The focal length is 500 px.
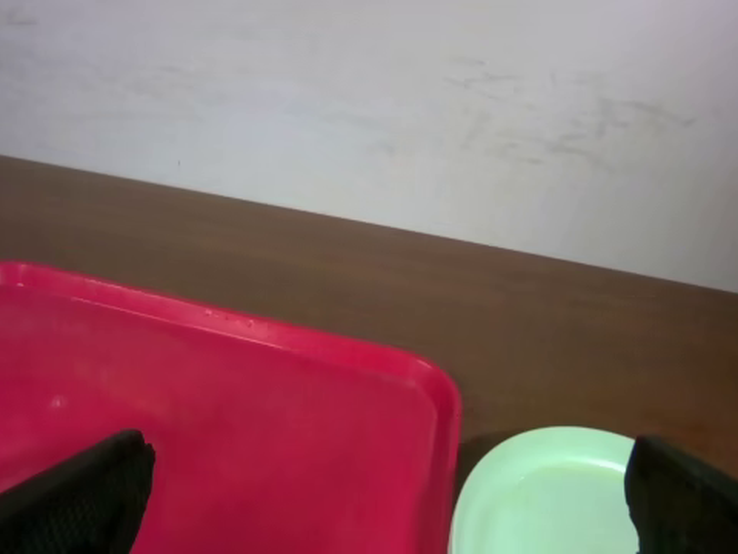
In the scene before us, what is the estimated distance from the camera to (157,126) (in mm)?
625

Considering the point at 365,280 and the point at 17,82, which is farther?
the point at 17,82

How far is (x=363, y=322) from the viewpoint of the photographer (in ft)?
1.44

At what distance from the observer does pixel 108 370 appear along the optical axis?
34.7 centimetres

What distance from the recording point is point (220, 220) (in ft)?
1.93

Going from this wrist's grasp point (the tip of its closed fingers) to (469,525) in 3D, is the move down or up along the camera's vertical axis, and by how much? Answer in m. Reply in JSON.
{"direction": "down", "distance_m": 0.091}

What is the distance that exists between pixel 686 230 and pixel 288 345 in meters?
0.48

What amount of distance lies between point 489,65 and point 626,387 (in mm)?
350

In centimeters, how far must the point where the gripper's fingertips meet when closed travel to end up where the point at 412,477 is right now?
21.9

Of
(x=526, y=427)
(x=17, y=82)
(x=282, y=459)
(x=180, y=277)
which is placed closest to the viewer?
(x=282, y=459)

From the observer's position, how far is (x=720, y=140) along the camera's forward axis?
0.52 m

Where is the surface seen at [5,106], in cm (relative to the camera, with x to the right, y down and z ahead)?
(-46.6, -21.8, 65.0)

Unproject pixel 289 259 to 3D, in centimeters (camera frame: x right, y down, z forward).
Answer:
(-8.2, -1.8, 52.3)

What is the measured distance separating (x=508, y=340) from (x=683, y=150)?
1.003 ft

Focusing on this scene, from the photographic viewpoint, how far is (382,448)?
31.2cm

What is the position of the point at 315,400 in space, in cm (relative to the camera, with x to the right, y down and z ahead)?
(-3.6, 8.5, 34.3)

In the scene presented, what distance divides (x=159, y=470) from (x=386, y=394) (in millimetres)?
152

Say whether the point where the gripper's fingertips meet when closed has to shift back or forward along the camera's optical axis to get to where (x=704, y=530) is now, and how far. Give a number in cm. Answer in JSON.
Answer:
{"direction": "back", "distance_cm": 2.4}

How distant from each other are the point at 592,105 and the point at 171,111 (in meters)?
0.49

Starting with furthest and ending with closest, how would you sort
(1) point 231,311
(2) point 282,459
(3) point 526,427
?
(1) point 231,311
(3) point 526,427
(2) point 282,459

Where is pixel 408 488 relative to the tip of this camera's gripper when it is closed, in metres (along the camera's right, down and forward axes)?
(0.020, 0.088, 0.194)

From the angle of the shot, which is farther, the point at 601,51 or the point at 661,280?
the point at 661,280

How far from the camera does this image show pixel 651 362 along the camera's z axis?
17.00 inches

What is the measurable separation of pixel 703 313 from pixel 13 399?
0.62 metres

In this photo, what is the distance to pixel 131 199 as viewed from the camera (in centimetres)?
60.9

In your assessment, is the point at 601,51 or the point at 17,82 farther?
the point at 17,82

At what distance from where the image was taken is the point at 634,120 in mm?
523
